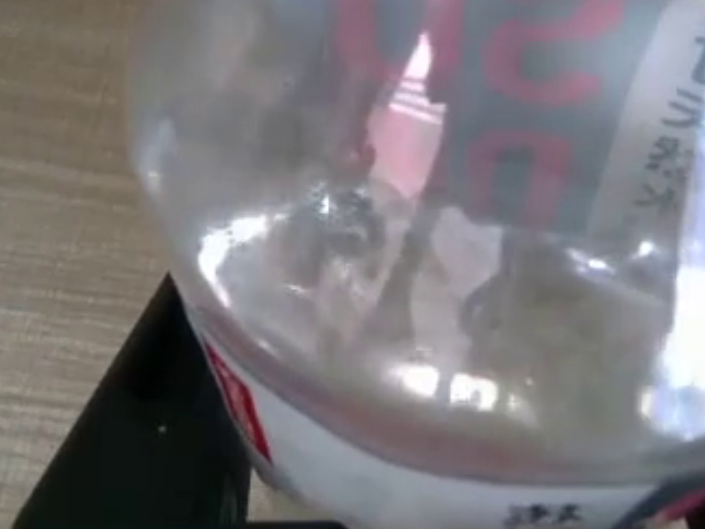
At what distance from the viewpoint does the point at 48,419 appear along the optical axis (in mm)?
186

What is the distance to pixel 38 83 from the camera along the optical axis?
0.732 ft

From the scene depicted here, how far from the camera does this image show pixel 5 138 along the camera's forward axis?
0.702 ft

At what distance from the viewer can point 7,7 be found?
234 millimetres

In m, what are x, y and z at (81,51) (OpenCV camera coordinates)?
(-0.090, -0.071, 0.232)

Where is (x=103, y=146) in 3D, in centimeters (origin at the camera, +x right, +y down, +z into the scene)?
(-7.7, -3.7, 21.8)

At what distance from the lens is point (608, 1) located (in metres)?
0.244

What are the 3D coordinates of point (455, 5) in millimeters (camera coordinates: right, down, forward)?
(36, -91, 241)

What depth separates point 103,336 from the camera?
196 mm

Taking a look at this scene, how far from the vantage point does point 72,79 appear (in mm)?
226

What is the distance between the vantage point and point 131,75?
0.234 m

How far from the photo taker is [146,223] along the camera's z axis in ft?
0.690
